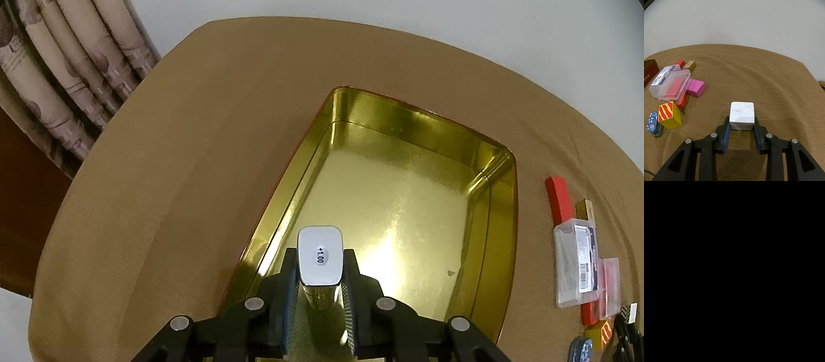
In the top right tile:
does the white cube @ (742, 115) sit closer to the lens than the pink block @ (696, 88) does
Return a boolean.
True
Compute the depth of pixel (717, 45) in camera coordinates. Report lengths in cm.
Roughly 38 centimetres.
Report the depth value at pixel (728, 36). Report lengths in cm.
Roughly 36 centimetres.
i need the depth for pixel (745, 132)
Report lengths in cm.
Roughly 11 centimetres.
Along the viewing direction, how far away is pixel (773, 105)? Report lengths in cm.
Roughly 15 centimetres.
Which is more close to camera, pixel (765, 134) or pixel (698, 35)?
Pixel (765, 134).
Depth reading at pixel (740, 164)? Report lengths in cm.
Roughly 8 centimetres.
